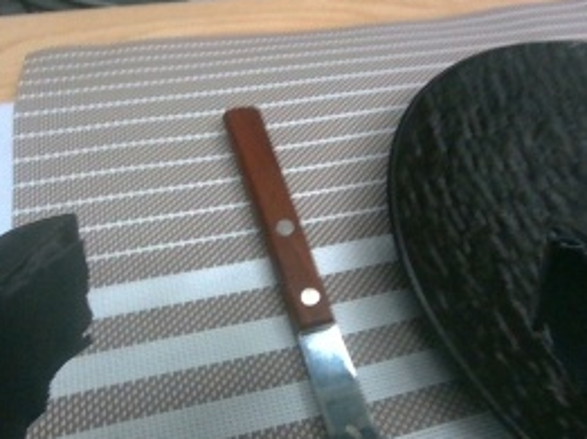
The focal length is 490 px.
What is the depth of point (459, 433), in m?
0.147
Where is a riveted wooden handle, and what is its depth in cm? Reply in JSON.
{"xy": [304, 293], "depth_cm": 15.9}
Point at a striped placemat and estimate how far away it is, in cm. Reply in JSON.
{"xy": [181, 413], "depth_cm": 14.5}
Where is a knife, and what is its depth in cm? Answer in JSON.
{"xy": [354, 435], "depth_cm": 14.0}
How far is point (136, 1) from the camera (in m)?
1.356
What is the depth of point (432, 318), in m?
0.142
